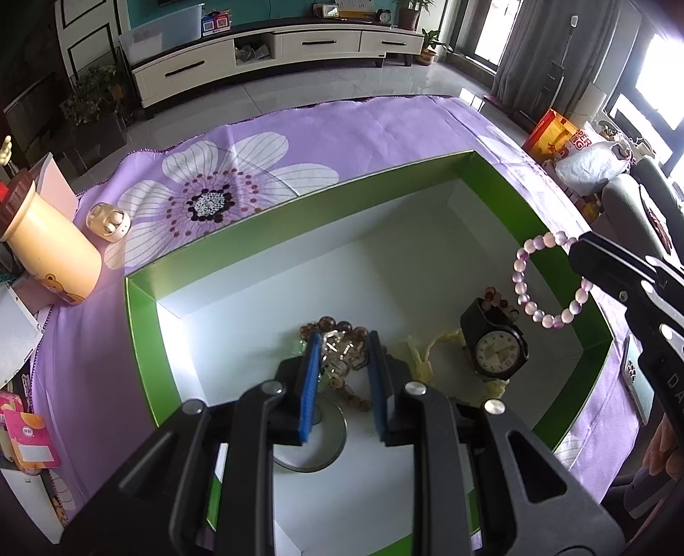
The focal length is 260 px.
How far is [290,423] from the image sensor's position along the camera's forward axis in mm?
68

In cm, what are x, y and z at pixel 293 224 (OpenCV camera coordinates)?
(-3.0, -2.9, 15.9)

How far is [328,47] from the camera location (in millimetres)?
1250

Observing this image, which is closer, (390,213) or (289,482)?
(289,482)

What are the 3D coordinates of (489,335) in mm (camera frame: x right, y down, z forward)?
(87, 37, 134)

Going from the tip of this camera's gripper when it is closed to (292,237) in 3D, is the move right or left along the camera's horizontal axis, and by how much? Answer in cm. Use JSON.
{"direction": "left", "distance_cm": 3.2}

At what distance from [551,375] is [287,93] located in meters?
1.60

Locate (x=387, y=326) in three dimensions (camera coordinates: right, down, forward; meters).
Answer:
(0.033, 0.040, 0.187)

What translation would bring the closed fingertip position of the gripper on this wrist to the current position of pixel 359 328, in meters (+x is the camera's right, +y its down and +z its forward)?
(0.012, 0.004, 0.047)

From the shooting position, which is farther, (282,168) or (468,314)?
(282,168)

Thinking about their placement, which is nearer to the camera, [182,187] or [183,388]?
[183,388]

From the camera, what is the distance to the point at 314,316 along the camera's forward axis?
0.19 meters

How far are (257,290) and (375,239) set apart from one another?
10.6 centimetres

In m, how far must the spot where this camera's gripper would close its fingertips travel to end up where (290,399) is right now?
0.06

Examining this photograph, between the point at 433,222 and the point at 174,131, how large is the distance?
1.39 meters

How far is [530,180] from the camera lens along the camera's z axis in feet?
1.02

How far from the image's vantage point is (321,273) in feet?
0.66

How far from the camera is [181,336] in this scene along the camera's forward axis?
16.2cm

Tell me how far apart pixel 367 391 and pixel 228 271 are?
0.401 feet

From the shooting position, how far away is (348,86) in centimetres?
131.2

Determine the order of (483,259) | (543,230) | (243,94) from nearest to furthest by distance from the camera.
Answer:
(543,230)
(483,259)
(243,94)

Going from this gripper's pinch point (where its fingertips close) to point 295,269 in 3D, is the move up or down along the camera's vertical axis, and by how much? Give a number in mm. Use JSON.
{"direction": "up", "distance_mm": 36}

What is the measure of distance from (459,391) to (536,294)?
4.40 inches

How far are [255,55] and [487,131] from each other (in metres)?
1.54

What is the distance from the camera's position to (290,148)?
0.28 metres

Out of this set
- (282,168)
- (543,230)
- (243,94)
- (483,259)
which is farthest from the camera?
(243,94)

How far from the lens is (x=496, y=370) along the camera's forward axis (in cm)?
13.1
